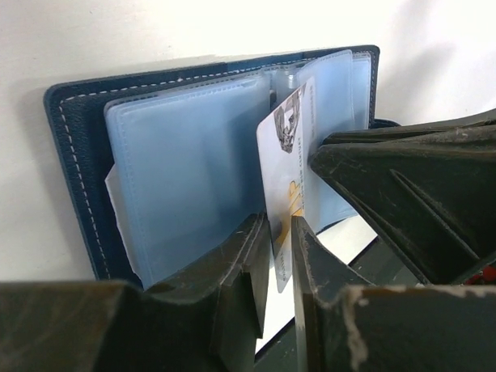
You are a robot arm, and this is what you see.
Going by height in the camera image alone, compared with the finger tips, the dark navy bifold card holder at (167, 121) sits higher.
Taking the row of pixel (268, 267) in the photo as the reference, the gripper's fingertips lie above it.
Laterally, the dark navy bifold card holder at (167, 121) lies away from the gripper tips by 3.4cm to the left.
